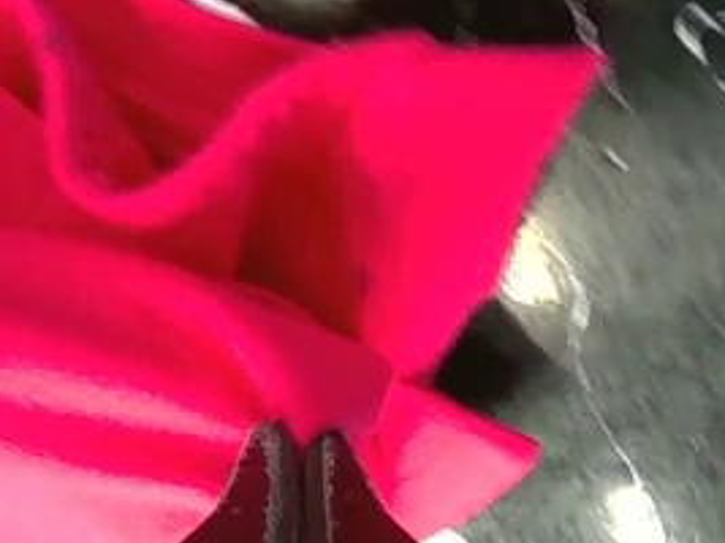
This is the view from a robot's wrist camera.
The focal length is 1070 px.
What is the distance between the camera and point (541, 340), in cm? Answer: 19.6 centimetres
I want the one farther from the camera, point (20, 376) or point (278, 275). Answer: point (278, 275)
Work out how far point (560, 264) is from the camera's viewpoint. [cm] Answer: 18.6 centimetres
